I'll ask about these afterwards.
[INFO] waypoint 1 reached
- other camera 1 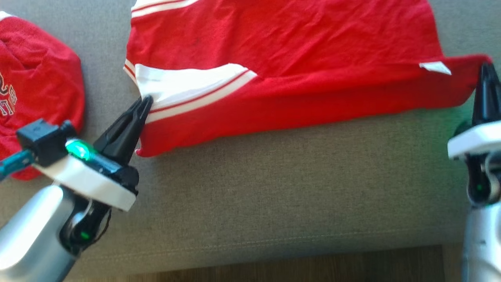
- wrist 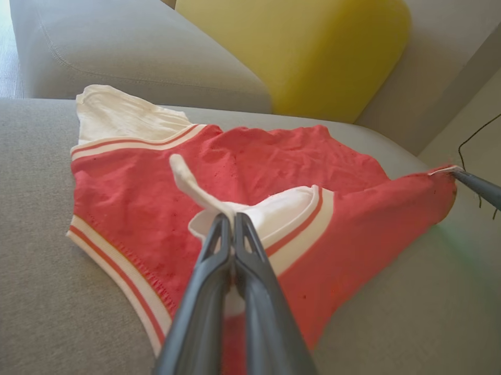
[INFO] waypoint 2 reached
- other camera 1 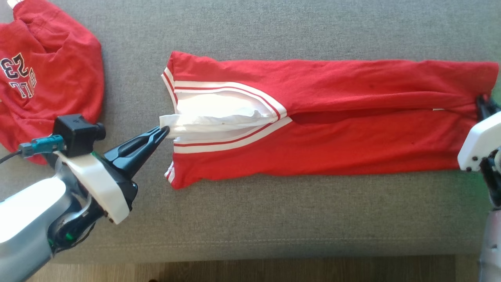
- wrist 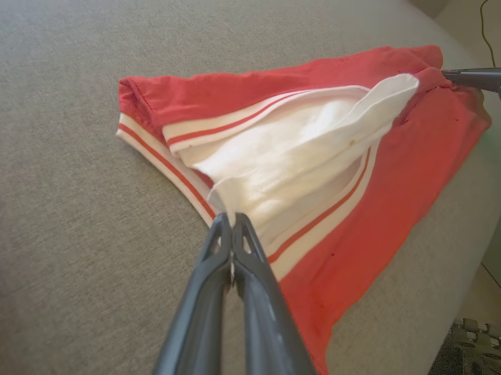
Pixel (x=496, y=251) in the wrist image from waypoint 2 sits 0.786 m from the camera.
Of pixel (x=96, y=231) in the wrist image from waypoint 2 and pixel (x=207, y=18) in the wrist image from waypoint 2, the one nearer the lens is pixel (x=96, y=231) in the wrist image from waypoint 2.
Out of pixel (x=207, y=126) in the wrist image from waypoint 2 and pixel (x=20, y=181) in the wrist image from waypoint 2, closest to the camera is pixel (x=20, y=181) in the wrist image from waypoint 2.
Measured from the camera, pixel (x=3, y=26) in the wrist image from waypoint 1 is 1.119 m away.
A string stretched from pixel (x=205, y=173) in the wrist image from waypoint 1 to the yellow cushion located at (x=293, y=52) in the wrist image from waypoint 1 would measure 0.648 m.
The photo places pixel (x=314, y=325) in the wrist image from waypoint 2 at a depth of 0.131 m.
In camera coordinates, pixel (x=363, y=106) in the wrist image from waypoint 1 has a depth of 0.879 m.
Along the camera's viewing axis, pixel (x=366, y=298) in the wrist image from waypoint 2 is 0.163 m out.
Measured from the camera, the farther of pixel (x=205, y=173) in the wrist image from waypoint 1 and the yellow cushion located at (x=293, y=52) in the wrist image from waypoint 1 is the yellow cushion located at (x=293, y=52) in the wrist image from waypoint 1.
